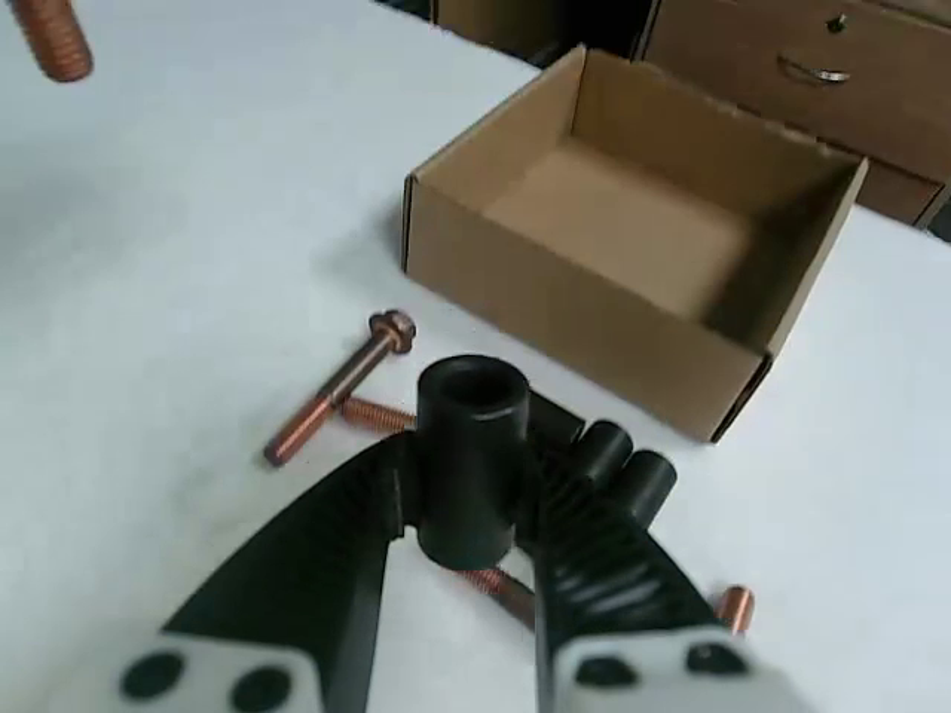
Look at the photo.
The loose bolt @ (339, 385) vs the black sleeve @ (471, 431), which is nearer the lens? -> The nearer to the camera, of the loose bolt @ (339, 385) and the black sleeve @ (471, 431), is the black sleeve.
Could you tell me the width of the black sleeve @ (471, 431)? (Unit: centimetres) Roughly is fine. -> The real-world width of the black sleeve @ (471, 431) is close to 2 centimetres.
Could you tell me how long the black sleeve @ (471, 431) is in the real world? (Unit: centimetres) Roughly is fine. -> The object referred to as the black sleeve @ (471, 431) is roughly 4 centimetres long.
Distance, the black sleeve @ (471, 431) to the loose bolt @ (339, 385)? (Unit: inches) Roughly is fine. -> As the crow flies, the black sleeve @ (471, 431) to the loose bolt @ (339, 385) is 6 inches.
